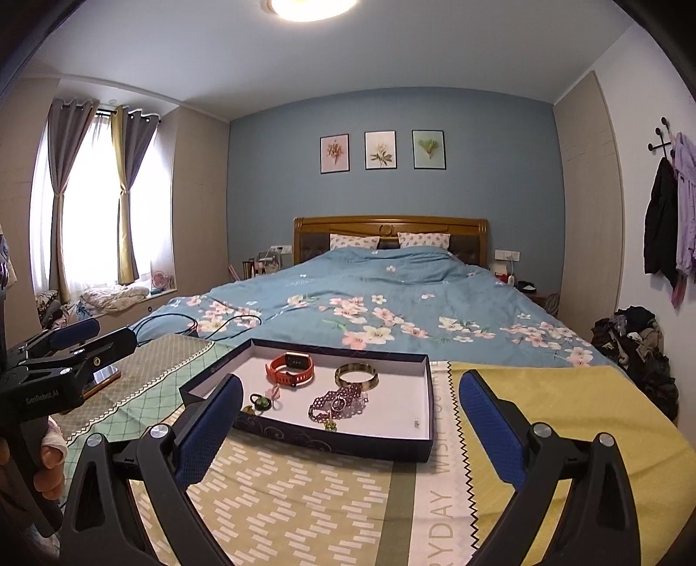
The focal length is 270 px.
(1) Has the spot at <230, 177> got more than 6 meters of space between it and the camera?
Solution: nope
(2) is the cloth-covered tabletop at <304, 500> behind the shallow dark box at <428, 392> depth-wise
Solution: nope
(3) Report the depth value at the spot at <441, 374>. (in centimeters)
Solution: 37.7 centimeters
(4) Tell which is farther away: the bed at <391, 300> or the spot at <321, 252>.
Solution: the spot at <321, 252>
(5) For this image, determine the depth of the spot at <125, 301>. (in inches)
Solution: 63.7 inches
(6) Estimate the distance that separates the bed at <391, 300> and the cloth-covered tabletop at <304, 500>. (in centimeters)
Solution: 91.7 centimeters
